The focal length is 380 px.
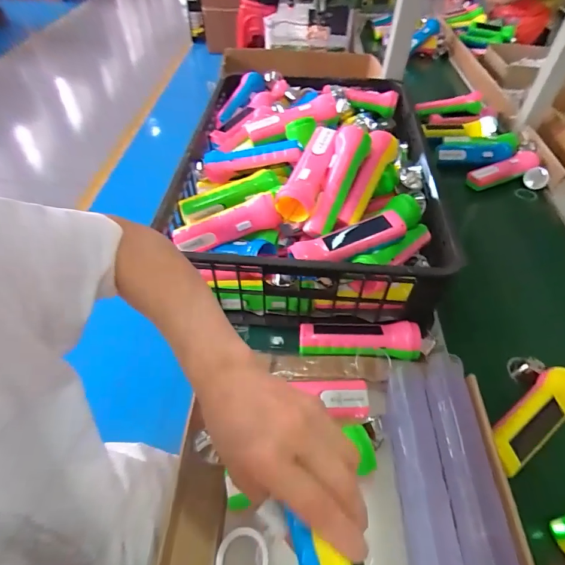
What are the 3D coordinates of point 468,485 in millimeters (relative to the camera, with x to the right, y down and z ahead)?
(186, 202, 376)

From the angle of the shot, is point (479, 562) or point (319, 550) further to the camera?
point (479, 562)

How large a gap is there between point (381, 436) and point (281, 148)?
16.64 inches

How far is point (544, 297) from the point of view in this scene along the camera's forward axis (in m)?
0.717

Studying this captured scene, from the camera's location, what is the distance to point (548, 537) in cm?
39.9

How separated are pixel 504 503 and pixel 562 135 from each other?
0.896 meters

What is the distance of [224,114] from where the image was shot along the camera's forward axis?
0.776 meters

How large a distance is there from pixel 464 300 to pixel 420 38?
3.501 ft

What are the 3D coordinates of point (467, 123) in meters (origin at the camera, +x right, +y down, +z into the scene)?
(0.459, -0.394, 0.935)

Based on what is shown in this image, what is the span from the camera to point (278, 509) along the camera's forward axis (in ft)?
0.769

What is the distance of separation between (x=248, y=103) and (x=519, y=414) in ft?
2.330

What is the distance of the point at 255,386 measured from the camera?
0.826 ft

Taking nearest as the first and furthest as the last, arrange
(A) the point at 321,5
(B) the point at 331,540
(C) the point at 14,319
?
1. (B) the point at 331,540
2. (C) the point at 14,319
3. (A) the point at 321,5

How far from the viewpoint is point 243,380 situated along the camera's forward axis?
258mm

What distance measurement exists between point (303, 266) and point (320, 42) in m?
1.119

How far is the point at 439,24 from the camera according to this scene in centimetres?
143.6

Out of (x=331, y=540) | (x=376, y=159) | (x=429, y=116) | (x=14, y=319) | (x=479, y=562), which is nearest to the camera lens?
(x=331, y=540)

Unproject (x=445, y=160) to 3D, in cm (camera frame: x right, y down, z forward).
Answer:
(37.3, -27.8, 86.2)

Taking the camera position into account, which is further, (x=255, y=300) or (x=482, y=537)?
(x=255, y=300)

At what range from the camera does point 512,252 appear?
773 millimetres

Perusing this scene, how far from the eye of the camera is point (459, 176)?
88.1cm

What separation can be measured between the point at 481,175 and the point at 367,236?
1.482ft

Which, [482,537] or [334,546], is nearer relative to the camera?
[334,546]
